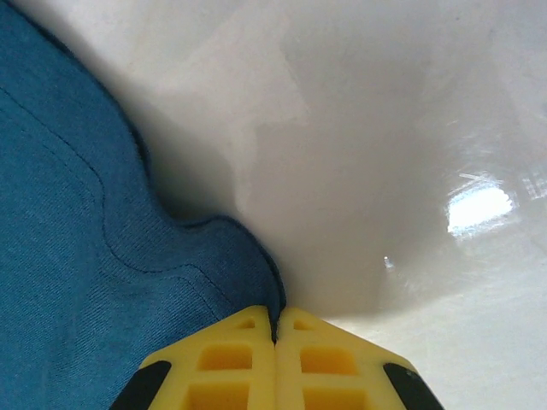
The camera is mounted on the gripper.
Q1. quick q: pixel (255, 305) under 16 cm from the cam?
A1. yes

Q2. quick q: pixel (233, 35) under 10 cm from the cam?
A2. yes

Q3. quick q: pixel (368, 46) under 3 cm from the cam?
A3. no

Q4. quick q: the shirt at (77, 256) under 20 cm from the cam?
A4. yes

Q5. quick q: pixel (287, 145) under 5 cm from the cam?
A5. no

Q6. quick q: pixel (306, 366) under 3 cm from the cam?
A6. no

